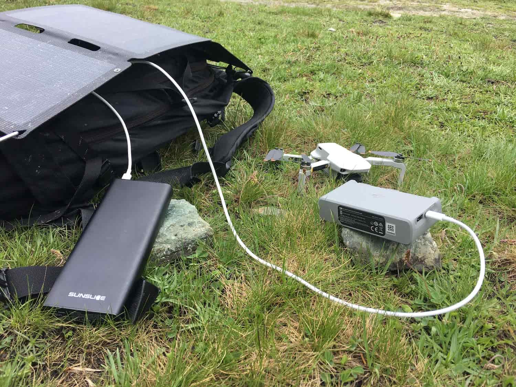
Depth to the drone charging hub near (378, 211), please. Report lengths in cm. 48.0 cm
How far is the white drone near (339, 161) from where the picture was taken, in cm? 63.8 cm
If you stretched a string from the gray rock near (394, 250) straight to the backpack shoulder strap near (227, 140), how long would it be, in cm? 29.5 cm
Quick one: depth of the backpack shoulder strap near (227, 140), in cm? 69.2 cm
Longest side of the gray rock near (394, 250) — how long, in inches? 3.9 in
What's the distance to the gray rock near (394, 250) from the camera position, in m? 0.497 m
